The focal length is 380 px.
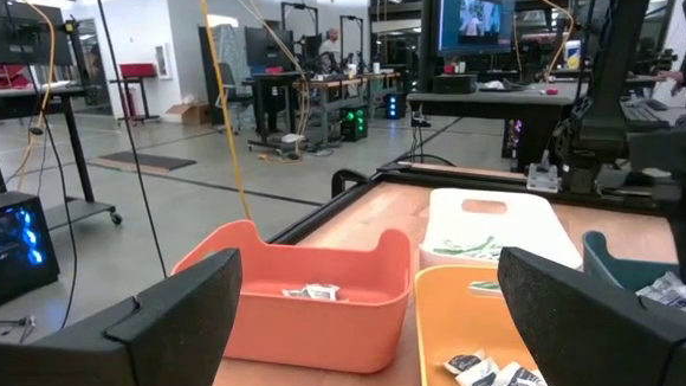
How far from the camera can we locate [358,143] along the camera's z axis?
4.05m

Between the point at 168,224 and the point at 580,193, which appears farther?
the point at 168,224

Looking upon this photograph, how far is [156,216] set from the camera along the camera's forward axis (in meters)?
2.43

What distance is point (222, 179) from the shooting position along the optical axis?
3.07 metres

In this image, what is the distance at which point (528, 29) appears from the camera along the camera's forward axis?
4441mm

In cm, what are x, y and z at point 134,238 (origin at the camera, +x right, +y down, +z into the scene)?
(-121.5, 26.5, 218.5)

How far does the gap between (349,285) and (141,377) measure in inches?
14.64

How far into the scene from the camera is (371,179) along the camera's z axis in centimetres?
77.8

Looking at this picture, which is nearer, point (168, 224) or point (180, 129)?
point (168, 224)

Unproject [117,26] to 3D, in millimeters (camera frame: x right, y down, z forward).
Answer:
(-2822, -2080, 4676)

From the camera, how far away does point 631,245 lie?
0.55m

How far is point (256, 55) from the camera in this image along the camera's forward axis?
3.72m

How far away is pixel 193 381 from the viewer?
0.08 meters

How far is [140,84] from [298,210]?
360.6cm

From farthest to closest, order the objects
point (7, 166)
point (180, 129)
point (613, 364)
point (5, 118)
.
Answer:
point (180, 129)
point (7, 166)
point (5, 118)
point (613, 364)

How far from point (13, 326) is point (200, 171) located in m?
1.95

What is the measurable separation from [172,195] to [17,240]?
1.12 metres

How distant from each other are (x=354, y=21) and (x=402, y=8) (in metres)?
0.61

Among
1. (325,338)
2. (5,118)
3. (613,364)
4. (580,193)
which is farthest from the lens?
(5,118)

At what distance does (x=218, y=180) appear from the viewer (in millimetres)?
3074

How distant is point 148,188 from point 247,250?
2.87 m

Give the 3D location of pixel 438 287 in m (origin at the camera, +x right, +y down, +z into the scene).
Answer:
(0.081, 0.081, 0.330)

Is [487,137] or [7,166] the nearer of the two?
[7,166]
